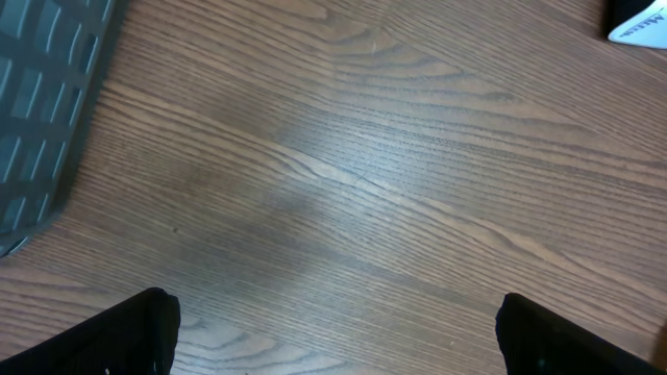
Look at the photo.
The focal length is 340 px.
[request] Distance from the scanner at (641, 21) to the surface at (371, 355) in cm?
[reply] 37.7 centimetres
[request] how far away is the scanner at (641, 21) from the camera in this shot
Use cm.
[reply] 29.0 centimetres
[request] Depth to the surface at (563, 239), please. Use cm.
[reply] 32.8 centimetres
